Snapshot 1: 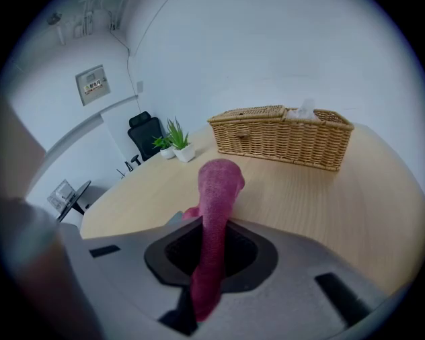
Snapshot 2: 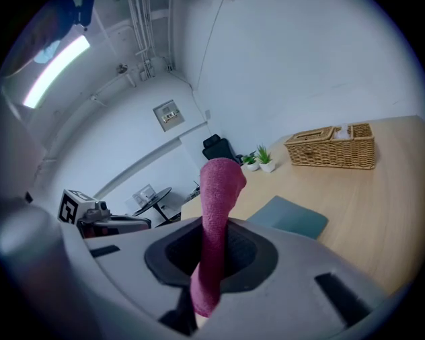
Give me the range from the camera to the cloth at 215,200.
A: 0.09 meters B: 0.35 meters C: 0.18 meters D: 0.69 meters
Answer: A
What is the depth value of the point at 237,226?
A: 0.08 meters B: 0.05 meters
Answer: A
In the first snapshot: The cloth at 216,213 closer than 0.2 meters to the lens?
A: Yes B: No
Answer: A
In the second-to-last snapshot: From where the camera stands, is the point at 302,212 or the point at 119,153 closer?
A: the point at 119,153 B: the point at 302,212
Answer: B
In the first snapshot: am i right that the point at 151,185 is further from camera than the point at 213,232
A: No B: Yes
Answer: B
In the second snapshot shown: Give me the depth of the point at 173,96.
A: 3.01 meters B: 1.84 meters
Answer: B
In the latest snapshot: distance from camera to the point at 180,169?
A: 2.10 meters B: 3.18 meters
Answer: A
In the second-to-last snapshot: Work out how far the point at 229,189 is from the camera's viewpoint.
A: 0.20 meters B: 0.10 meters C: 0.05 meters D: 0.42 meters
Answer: B
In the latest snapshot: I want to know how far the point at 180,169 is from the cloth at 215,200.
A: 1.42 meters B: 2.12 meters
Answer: B
